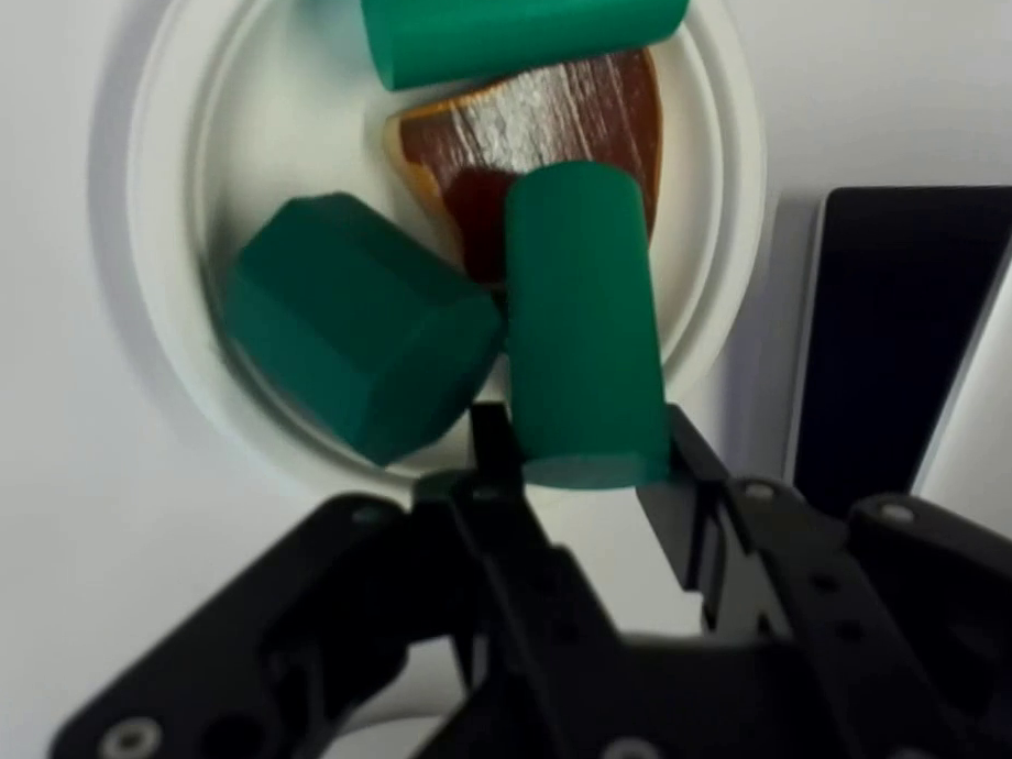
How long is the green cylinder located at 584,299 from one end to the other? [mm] Probably 65 mm.
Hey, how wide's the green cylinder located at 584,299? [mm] I'd put it at 28 mm.
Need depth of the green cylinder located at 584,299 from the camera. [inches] Its depth is about 6.0 in.
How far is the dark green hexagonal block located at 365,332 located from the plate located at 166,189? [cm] The distance is about 5.4 cm.
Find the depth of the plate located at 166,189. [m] It's 0.162 m away.
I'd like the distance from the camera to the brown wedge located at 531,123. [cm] It's 17.3 cm away.
